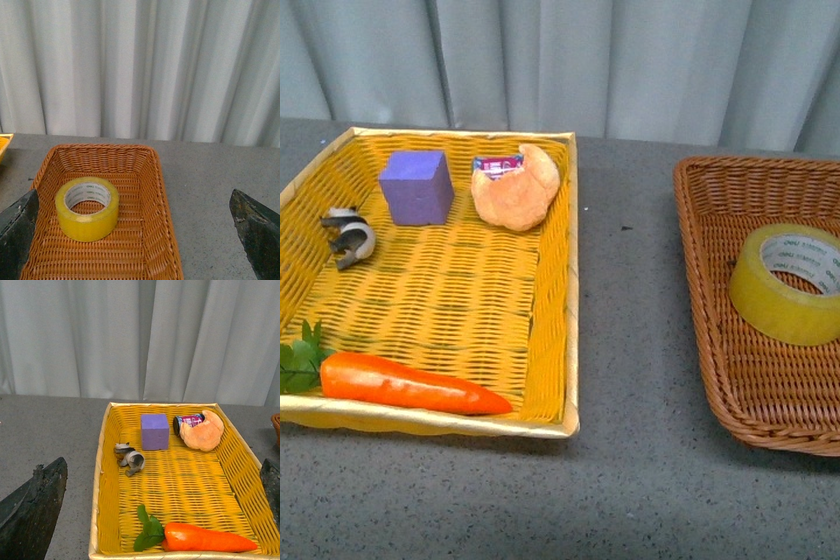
How should the TCP move vertically in its camera image, up or down, to point straight at the brown basket at 154,234?
1. down
2. up

1. down

Along the approach vector, what's the offset from the TCP to the brown basket at 154,234?
1. 3.1 inches
2. 15.0 inches
3. 6.9 inches

3. 6.9 inches

Horizontal alignment with the brown basket at 154,234 requires moving which way, left or right?
1. right
2. left

1. right

